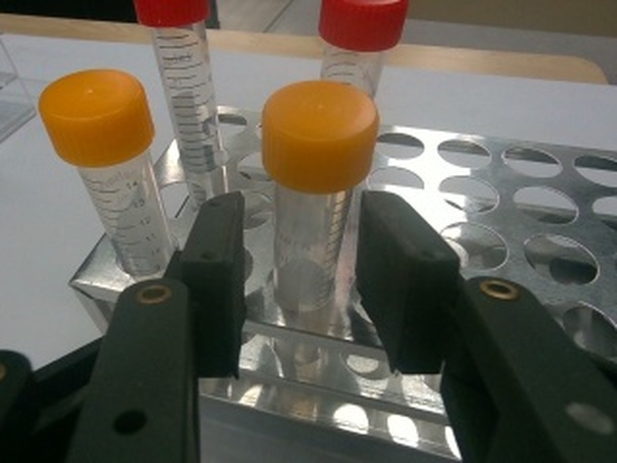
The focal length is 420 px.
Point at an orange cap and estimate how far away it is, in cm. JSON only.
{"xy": [93, 110], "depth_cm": 8.0}
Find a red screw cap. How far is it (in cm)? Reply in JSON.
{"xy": [361, 24], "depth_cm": 9.8}
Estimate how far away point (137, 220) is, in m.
0.10
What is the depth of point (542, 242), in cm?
12.1
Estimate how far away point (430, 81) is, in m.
0.34
